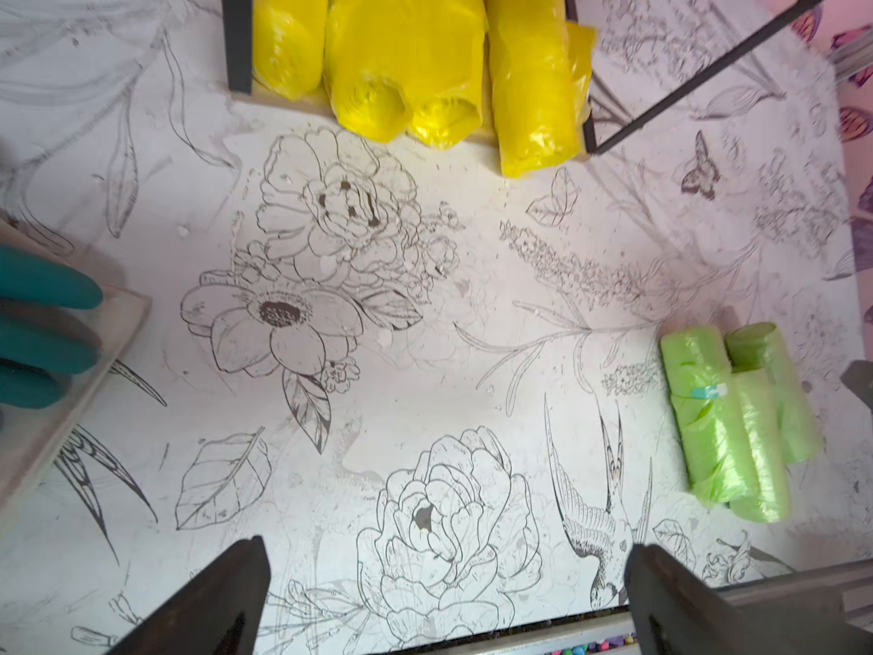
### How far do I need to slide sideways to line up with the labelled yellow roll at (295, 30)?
80 mm left

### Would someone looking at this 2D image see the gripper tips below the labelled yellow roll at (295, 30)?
yes

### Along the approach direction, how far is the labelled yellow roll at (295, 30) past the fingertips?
187 mm

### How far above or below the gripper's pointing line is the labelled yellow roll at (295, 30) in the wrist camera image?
132 mm up

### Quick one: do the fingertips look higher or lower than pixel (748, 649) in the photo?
higher

